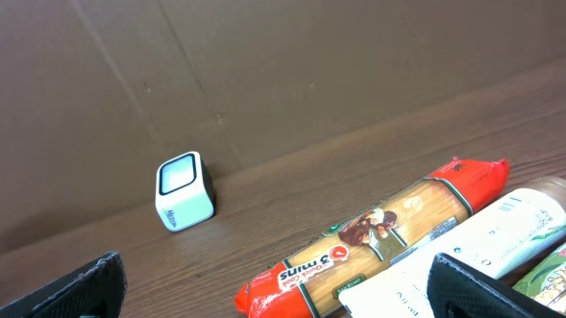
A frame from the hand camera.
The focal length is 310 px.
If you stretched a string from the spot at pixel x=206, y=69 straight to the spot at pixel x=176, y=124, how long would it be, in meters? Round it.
0.13
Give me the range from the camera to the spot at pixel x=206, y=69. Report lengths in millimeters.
582
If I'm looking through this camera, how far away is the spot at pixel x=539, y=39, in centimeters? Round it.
55
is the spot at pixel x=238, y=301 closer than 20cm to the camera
No.
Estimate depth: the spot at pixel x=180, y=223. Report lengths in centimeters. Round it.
53
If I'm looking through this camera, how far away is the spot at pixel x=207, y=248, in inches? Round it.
18
